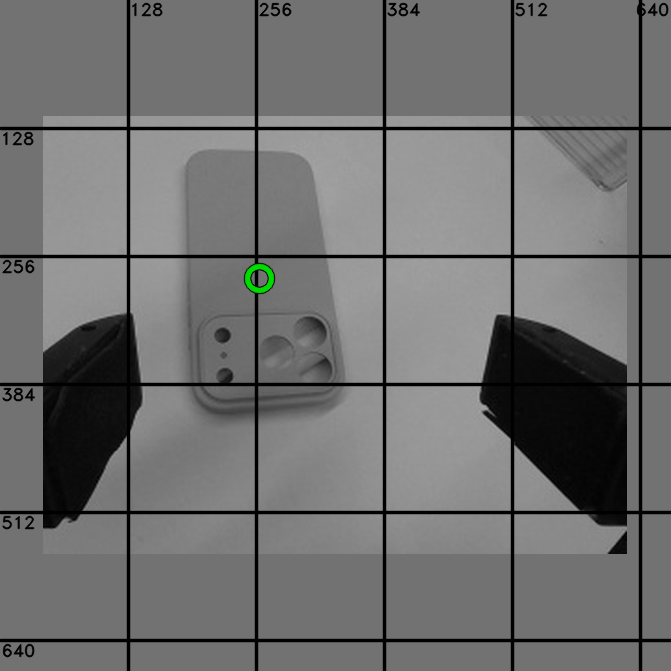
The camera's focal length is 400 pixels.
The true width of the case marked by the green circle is 75 millimeters.
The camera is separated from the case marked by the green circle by 210 millimeters.
